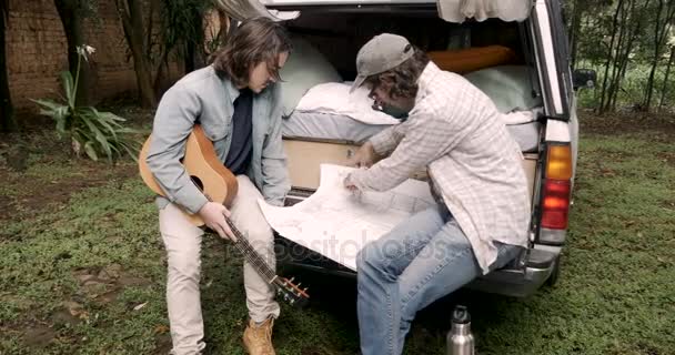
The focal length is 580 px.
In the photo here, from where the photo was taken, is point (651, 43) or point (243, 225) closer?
point (243, 225)

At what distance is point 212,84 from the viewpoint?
8.13 ft

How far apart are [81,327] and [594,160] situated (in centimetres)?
626

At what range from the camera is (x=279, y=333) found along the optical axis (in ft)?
9.60

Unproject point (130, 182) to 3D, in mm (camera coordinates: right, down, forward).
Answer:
(-1989, 48, 5609)

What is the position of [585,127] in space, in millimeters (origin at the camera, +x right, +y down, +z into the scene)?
(4366, -889, 10273)

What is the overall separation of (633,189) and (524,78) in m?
3.23

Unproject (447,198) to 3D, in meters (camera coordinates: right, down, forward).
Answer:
(0.42, 0.08, 2.23)

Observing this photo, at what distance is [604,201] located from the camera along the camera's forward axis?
527cm

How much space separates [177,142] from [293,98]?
0.83 meters

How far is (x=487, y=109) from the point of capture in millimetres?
2240

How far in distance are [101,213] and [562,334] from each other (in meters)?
3.50

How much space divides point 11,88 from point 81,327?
7.21m

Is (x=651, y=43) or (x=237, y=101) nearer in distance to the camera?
(x=237, y=101)

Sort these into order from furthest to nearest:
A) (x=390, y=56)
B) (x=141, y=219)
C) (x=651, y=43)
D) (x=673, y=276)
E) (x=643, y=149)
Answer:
(x=651, y=43), (x=643, y=149), (x=141, y=219), (x=673, y=276), (x=390, y=56)

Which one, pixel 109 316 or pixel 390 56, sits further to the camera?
pixel 109 316

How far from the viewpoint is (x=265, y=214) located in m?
2.60

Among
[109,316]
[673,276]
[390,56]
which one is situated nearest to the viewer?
[390,56]

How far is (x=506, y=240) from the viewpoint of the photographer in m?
2.21

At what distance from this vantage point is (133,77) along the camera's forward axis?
11.9 metres

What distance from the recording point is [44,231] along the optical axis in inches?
166

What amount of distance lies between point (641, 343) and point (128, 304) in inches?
105

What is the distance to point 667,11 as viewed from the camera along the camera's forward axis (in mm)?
10836
